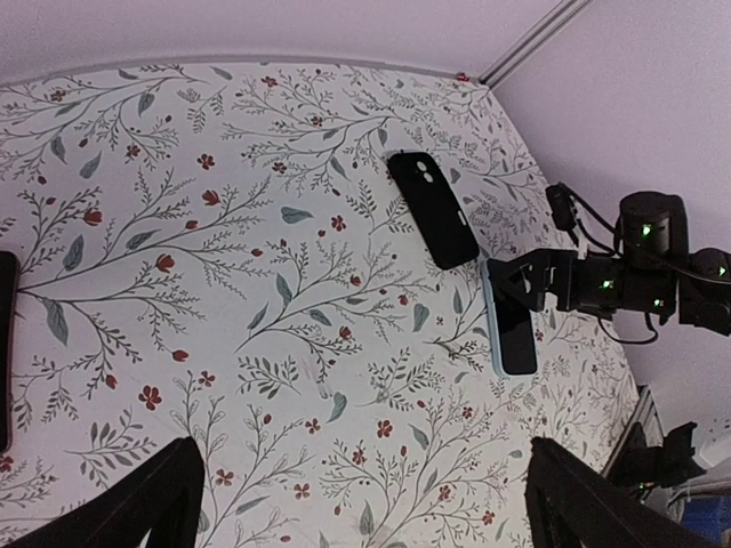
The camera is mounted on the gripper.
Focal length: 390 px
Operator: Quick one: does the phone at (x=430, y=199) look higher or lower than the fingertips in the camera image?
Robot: higher
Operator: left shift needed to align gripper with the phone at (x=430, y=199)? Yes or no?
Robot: no
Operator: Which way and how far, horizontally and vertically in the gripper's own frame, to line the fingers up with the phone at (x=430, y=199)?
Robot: 8.0 centimeters to the right; 3.5 centimeters down
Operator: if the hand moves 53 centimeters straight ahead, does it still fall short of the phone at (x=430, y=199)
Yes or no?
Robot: no
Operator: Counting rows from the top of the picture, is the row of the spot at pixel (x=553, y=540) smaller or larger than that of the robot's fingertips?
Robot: larger
